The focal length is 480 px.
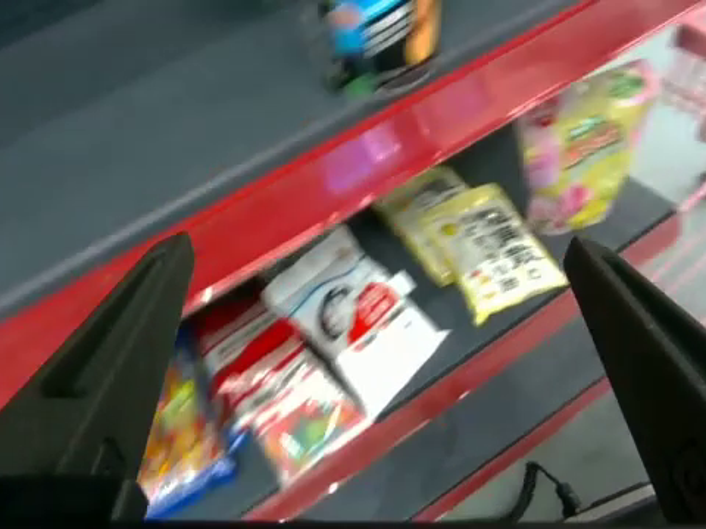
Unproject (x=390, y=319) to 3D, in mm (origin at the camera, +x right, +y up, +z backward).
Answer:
(46, -70, -614)

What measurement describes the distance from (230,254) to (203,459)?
1.337ft

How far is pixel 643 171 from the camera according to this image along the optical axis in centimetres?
135.4

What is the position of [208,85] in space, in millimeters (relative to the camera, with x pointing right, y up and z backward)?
(-90, 110, -299)

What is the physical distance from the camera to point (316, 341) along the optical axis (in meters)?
0.61

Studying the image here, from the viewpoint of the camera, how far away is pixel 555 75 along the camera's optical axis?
0.29m

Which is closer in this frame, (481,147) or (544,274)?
(544,274)

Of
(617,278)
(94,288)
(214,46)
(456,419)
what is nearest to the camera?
(617,278)

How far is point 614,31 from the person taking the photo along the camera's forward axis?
0.962ft

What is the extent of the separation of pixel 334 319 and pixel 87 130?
0.38m

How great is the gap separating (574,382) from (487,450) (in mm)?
224

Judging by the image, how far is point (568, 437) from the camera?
1.03m

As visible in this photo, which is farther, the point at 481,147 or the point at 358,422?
the point at 481,147

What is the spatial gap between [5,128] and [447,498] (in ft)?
2.88

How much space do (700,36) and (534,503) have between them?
846 mm

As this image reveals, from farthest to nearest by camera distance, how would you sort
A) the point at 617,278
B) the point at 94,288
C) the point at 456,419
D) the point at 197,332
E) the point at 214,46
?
1. the point at 456,419
2. the point at 197,332
3. the point at 214,46
4. the point at 94,288
5. the point at 617,278

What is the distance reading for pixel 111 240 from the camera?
0.23 meters

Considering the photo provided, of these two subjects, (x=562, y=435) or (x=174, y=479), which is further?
(x=562, y=435)

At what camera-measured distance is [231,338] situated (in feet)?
2.14

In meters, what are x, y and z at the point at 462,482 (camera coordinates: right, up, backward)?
(0.203, -0.408, -0.901)

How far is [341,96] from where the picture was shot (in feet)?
0.85

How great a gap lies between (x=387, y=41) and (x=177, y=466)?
0.52m

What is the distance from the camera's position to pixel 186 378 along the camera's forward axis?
619 millimetres
